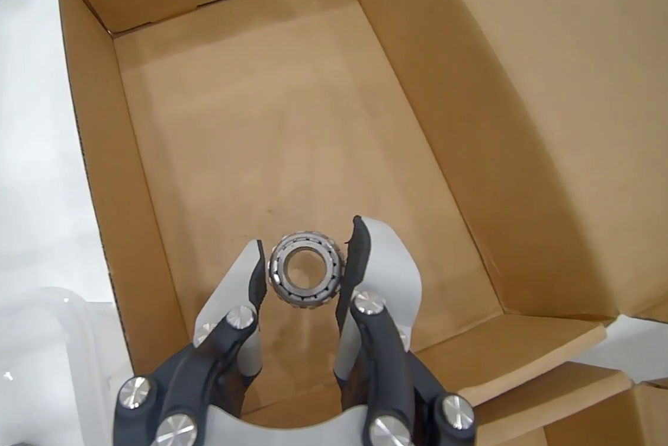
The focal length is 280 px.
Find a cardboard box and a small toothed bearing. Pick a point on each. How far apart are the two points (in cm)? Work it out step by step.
Cardboard box: pixel (254, 89), depth ≈ 20.3 cm
Small toothed bearing: pixel (288, 291), depth ≈ 11.9 cm
Gap across the image ≈ 13.4 cm
Depth gap = 20.3 − 11.9 = 8.4 cm
Total distance = √(gap across the image² + depth gap²) = √(13.4² + 8.4²) = 15.8 cm
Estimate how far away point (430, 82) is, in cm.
17.6
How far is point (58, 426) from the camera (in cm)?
17.4
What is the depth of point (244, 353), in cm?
8.3
